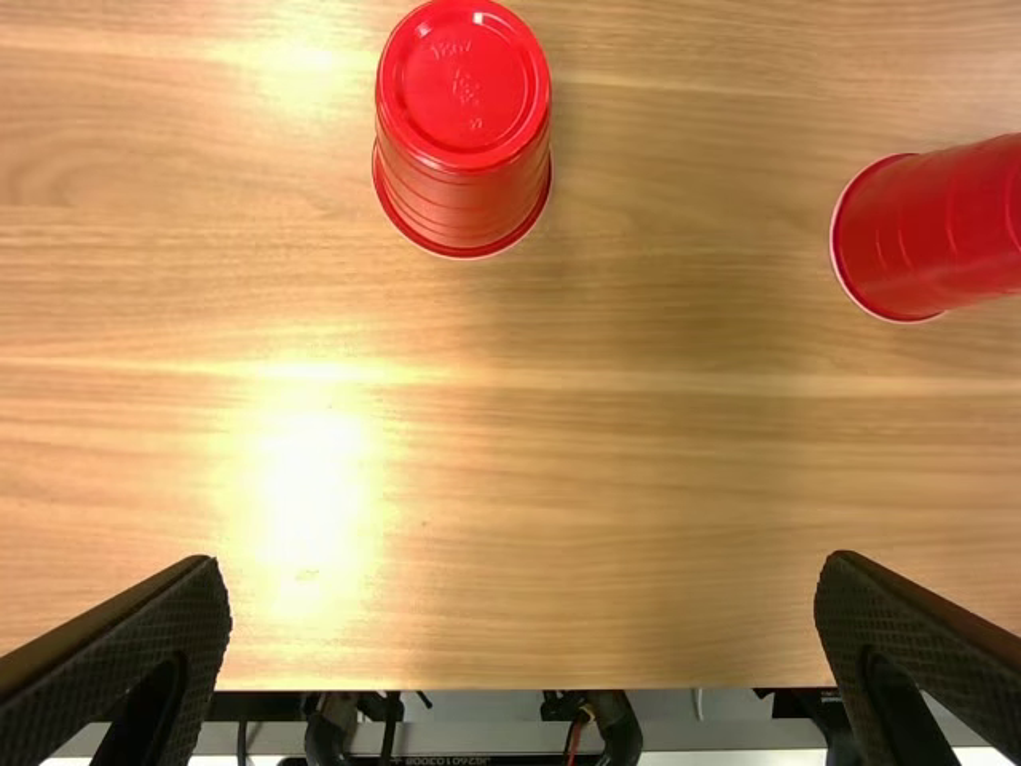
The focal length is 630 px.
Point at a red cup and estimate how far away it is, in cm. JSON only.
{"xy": [463, 168], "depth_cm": 22.6}
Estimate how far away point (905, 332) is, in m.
0.36
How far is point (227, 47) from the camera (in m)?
0.32
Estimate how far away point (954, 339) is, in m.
0.37
